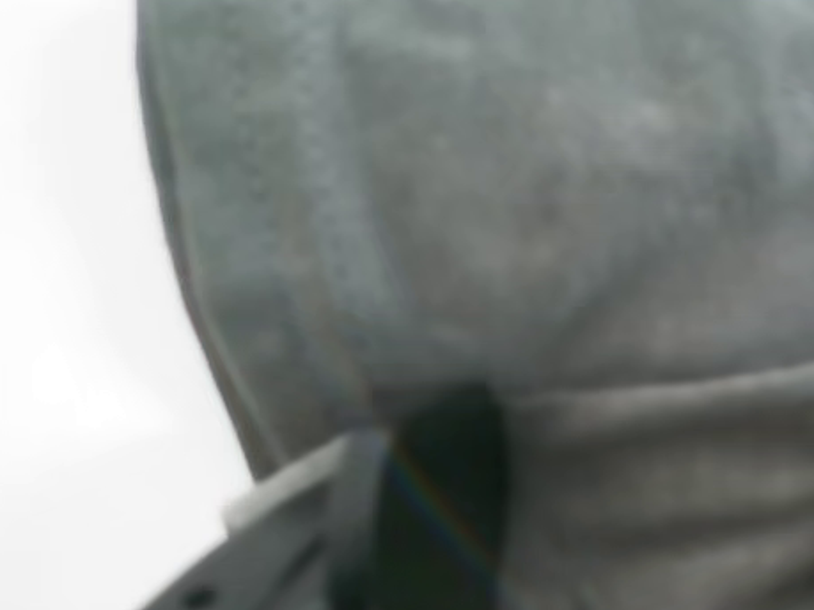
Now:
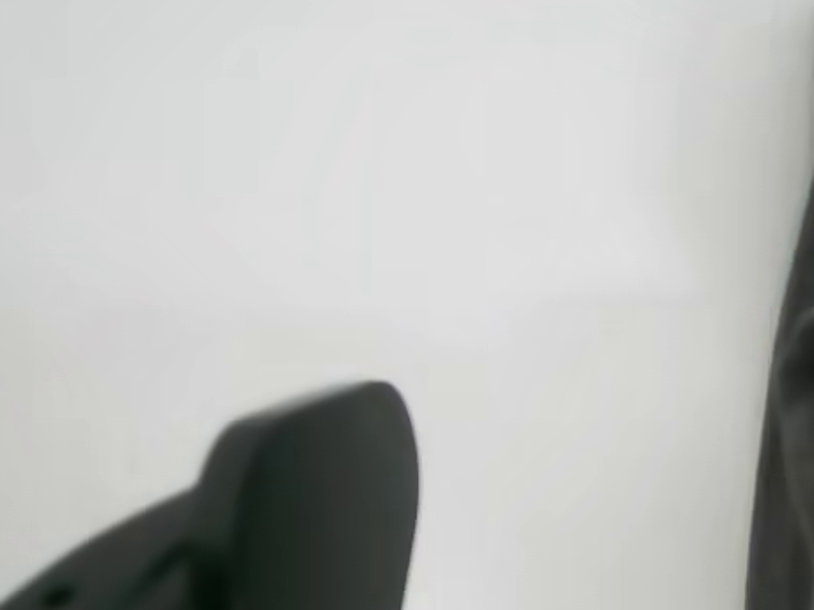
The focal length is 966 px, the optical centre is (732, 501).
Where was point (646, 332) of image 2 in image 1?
[79, 534]
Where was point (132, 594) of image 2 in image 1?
on the gripper
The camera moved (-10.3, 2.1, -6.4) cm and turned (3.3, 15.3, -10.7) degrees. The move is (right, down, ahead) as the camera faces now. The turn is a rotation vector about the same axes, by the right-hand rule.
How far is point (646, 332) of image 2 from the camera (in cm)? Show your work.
Match in image 1: (79, 534)
Lens distortion: small
With the camera's turn undone = (79, 534) rotated by (-3.3, -15.3, 10.7) degrees = (-390, 423)
Parallax in x = -390 - 646 = -1036 px
Pixels from centre = -390 - 732 = -1122 px
Depth = (focal length * move right - pixels from centre * move ahead) / parallax = (966 * (-10.3) - (-1122) * (-6.4)) / (-1036) = (-9949.8 - 7180.8) / (-1036) = -17130.6 / (-1036) = 16.5 cm
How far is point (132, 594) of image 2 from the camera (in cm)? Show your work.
Match in image 1: it moves with the camera, so can't triangulate
Estimated depth: about 7.0 cm
